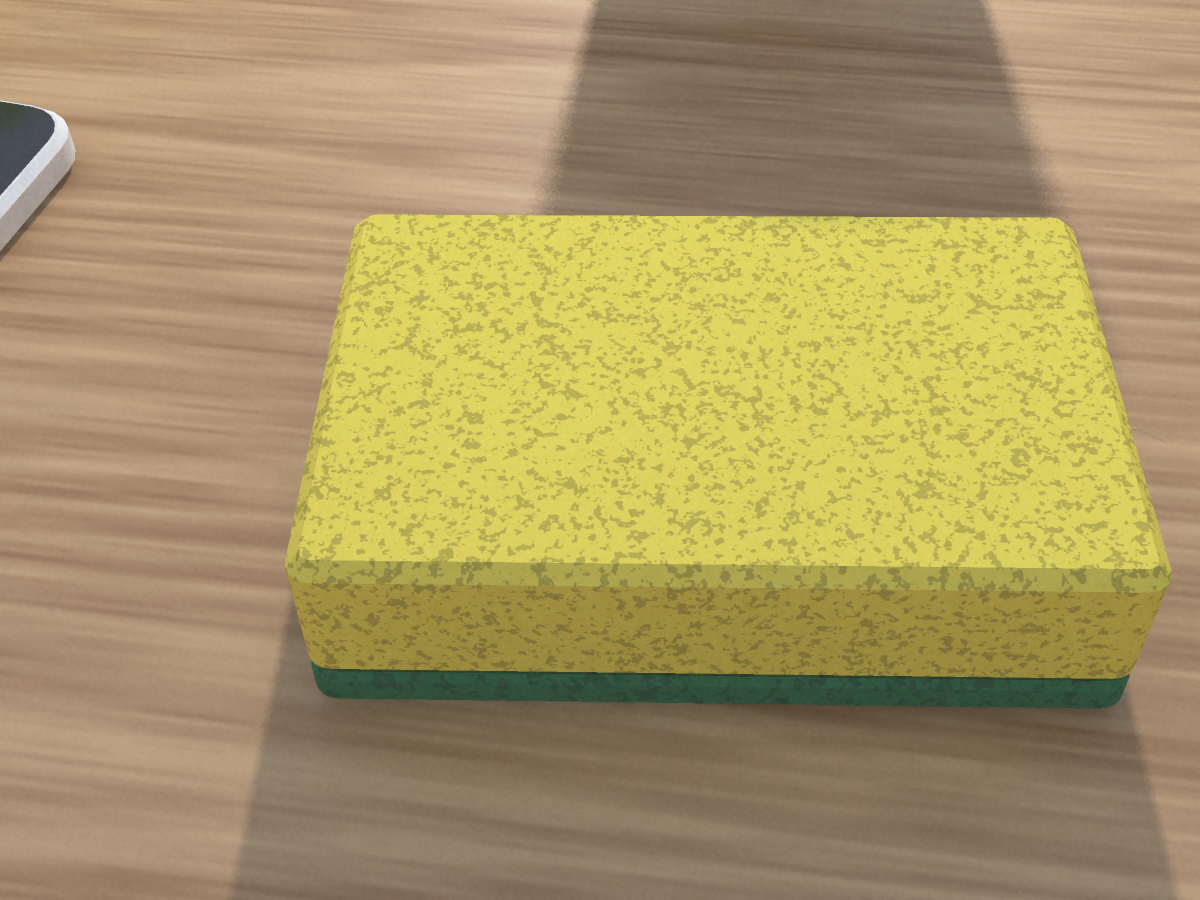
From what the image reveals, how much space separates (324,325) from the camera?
0.26m

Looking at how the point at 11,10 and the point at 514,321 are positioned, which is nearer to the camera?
the point at 514,321

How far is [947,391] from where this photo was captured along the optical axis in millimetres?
205

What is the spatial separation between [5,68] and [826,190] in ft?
0.55

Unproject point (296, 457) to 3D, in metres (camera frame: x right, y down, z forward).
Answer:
(-0.047, 0.001, 0.237)

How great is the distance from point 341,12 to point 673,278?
138mm

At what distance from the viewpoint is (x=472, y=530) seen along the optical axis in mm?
190

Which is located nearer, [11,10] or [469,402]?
[469,402]

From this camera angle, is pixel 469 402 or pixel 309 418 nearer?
pixel 469 402

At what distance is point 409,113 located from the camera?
11.75 inches

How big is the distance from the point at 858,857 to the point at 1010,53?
184mm

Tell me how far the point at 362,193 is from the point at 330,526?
10.8cm

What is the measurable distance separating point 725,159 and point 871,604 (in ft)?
0.41

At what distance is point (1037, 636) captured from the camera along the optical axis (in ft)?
0.63

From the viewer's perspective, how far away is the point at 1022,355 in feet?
0.69

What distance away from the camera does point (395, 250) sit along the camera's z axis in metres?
0.23

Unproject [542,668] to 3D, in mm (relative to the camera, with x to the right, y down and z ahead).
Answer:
(-7, 29, 200)

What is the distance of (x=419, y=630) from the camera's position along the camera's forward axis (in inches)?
7.65

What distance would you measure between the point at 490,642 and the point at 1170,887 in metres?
0.09

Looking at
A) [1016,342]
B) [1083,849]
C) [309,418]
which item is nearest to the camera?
[1083,849]

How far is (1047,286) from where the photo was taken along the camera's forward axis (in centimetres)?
21.9

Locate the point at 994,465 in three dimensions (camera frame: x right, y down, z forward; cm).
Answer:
(5.1, 0.2, 19.6)

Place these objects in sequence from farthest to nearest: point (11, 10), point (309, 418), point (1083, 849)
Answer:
point (11, 10) > point (309, 418) > point (1083, 849)
